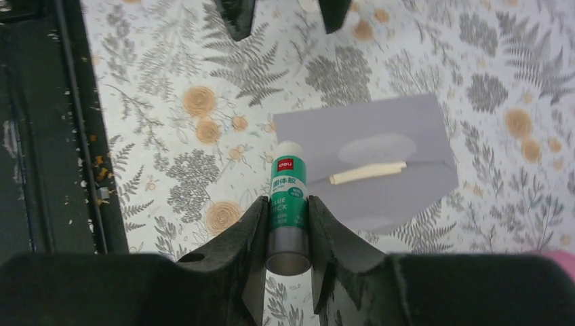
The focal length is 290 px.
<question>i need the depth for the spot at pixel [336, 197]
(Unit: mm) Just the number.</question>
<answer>355</answer>
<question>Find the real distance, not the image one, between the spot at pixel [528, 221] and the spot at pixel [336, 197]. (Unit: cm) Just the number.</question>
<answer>25.4</answer>
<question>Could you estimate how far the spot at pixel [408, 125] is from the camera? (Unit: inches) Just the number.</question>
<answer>15.0</answer>
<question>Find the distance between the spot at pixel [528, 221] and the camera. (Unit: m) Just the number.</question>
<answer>0.374</answer>
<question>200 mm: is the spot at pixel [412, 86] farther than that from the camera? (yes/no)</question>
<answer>yes</answer>
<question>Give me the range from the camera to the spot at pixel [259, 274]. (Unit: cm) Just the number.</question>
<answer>10.3</answer>
